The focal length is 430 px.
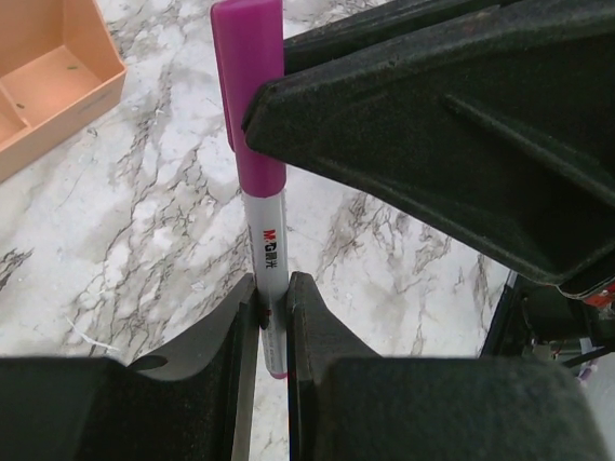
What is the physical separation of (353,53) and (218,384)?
0.059m

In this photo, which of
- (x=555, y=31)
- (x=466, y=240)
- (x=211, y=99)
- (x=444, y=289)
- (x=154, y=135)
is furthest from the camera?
(x=444, y=289)

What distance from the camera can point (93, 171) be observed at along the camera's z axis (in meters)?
0.313

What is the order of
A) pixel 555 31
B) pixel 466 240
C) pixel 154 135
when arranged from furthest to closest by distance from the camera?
pixel 154 135
pixel 466 240
pixel 555 31

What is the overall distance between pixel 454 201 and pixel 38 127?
0.274 m

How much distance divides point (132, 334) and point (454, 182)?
0.268m

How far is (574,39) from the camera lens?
0.070 meters

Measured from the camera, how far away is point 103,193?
311 millimetres

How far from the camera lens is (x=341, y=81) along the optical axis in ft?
0.239

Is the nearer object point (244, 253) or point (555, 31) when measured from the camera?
point (555, 31)

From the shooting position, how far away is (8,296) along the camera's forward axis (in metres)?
0.263

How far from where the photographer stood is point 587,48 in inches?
2.84

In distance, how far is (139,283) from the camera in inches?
12.04

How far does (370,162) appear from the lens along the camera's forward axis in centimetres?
8.5

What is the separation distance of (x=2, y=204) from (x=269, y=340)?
0.245m

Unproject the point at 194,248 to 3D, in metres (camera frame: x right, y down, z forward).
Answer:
(-0.090, 0.015, 0.334)

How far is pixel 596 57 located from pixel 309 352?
0.073 m

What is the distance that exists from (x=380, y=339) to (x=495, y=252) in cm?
31.7

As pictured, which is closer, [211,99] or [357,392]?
[357,392]

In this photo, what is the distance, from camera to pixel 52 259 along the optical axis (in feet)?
0.925

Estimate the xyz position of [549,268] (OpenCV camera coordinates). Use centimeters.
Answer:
(5.6, 0.9, 9.8)

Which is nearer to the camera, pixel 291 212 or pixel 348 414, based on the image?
pixel 348 414

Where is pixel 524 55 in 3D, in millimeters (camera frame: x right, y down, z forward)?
(37, -30, 72)
